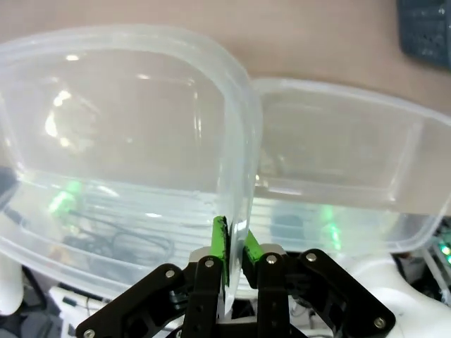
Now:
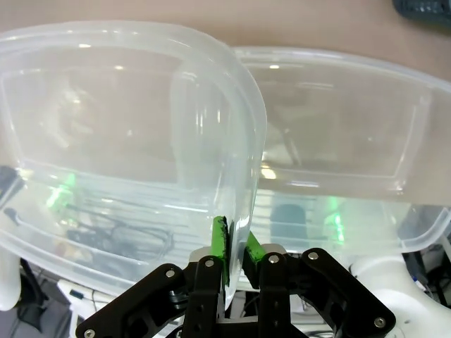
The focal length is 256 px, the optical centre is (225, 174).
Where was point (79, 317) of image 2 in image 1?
[70, 325]
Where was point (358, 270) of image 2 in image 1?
[356, 272]
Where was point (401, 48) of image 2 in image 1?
[401, 82]
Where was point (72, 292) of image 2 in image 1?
[64, 299]
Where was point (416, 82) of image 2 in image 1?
[411, 110]
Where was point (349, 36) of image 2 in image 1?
[361, 71]
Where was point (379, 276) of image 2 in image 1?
[375, 277]
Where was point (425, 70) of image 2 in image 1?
[419, 100]
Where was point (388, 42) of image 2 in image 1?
[391, 77]
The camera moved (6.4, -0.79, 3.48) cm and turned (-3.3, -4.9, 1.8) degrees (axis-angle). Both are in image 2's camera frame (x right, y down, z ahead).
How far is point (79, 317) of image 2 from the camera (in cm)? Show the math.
Match in image 1: (70, 325)
Lens distortion: too large to triangulate
Depth by eye ≈ 78.7 cm
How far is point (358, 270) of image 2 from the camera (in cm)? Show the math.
Match in image 1: (356, 272)
Lens distortion: too large to triangulate
Depth by eye ≈ 38.0 cm
